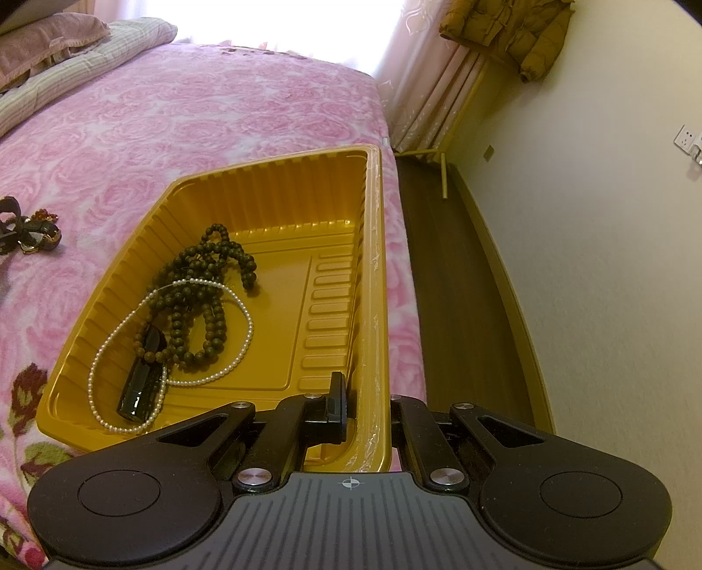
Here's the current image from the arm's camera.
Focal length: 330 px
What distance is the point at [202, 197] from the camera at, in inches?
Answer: 11.2 inches
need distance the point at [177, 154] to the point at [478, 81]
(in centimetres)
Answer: 167.5 centimetres
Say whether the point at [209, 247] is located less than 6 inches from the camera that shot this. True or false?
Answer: false
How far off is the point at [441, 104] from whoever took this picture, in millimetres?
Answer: 1561 millimetres
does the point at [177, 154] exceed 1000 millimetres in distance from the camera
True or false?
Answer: false
